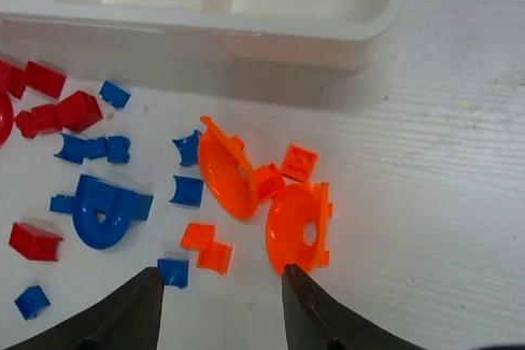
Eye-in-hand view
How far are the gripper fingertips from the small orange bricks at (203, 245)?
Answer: roughly 8.9 centimeters
